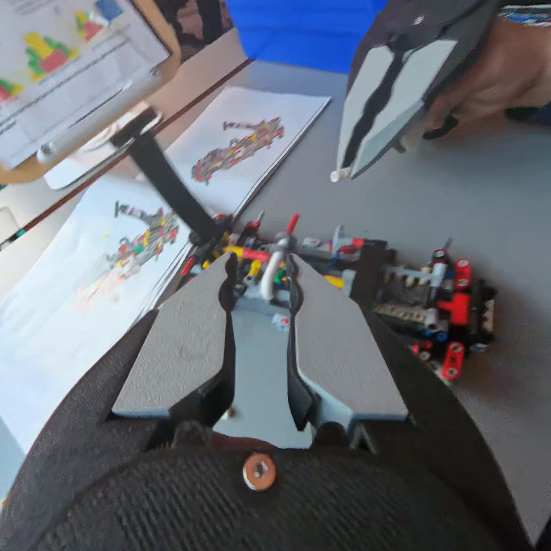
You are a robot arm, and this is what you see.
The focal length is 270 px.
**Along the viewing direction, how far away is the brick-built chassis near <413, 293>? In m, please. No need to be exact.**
0.19 m

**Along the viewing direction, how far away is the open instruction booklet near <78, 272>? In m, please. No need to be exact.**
0.30 m

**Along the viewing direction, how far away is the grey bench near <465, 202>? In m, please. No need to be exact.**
0.26 m

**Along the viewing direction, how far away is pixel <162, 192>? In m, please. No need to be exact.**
0.20 m

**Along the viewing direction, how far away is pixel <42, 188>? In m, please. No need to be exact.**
0.44 m

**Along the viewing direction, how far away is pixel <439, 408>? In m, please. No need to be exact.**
0.07 m

